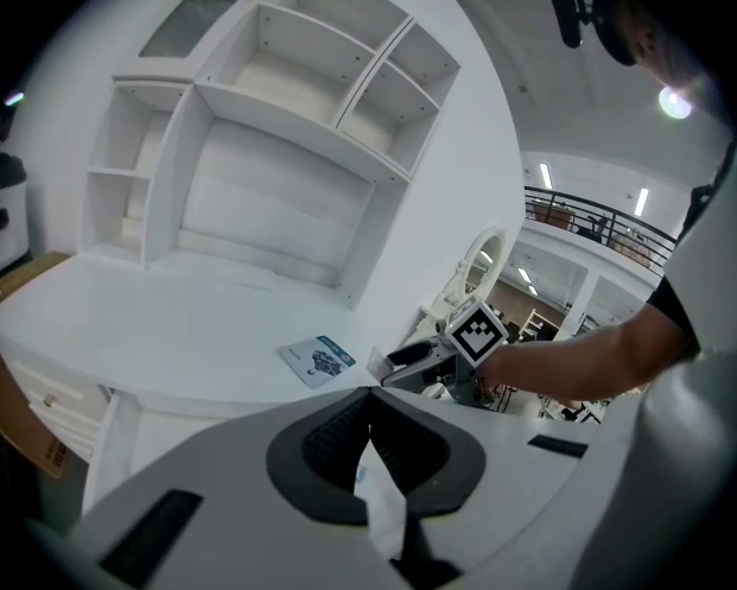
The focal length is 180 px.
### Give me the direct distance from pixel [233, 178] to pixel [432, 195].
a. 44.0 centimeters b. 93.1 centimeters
b. 93.1 centimeters

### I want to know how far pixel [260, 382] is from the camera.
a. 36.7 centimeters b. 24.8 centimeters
b. 24.8 centimeters

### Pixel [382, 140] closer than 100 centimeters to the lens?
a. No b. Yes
b. Yes

